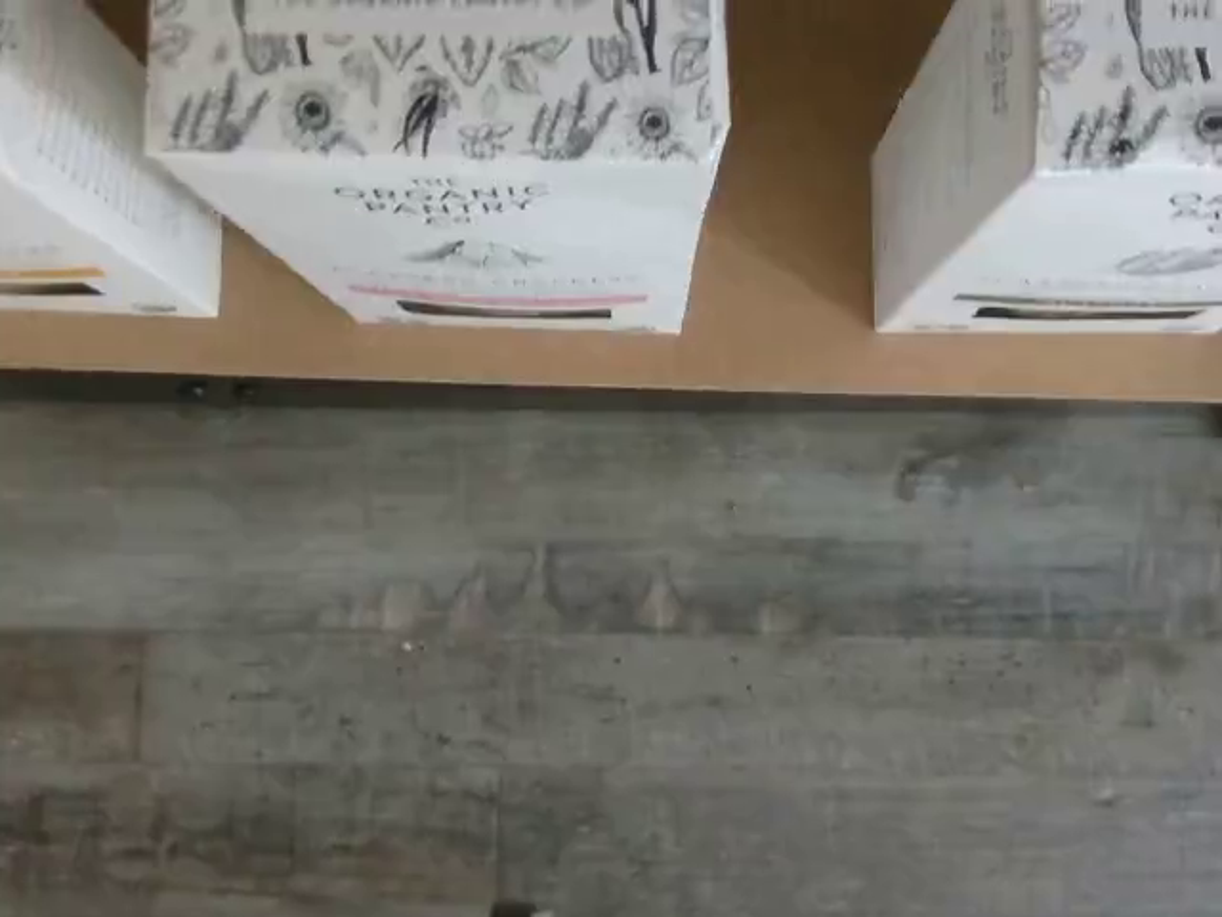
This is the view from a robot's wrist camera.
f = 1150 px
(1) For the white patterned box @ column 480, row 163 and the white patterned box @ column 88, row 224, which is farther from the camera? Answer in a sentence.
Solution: It would be the white patterned box @ column 88, row 224.
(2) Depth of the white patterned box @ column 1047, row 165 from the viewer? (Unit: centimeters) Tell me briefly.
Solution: 23.9cm or so.
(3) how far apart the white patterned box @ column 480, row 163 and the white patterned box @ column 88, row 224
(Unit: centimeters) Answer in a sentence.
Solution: I'd say 14.3cm.
